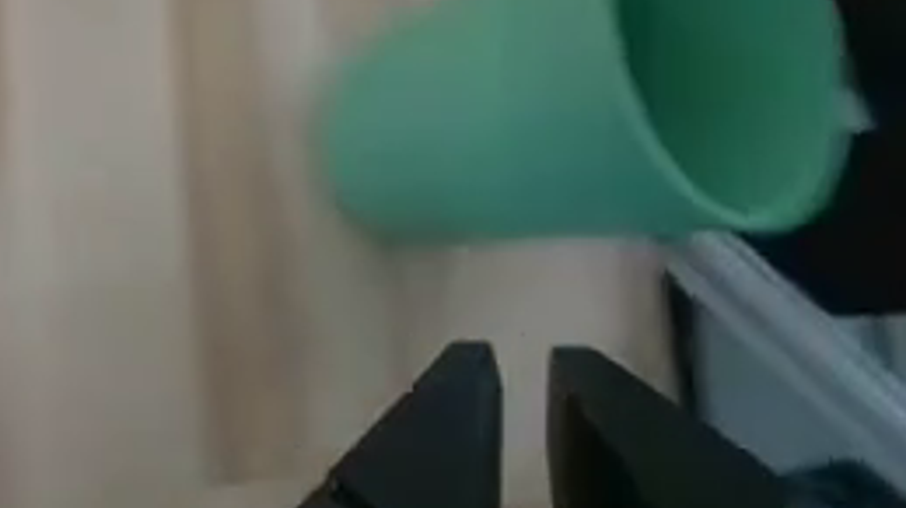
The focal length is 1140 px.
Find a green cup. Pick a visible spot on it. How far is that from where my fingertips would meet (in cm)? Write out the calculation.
Where the fingertips would meet: pixel (527, 392), depth ≈ 11.0 cm
Green cup: pixel (603, 96), depth ≈ 22.3 cm
Ahead = object depth - fingertip depth = 22.3 - 11.0 = 11.3 cm
Right of the fingertips ≈ 2.5 cm
Down from the fingertips ≈ -3.8 cm
Straight-line distance = sqrt(ahead^2 + right^2 + down^2) = sqrt(11.3^2 + 2.5^2 + (-3.8)^2) = 12.2 cm
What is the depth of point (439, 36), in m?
0.274
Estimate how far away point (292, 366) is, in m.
0.309
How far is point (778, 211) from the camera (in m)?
0.246
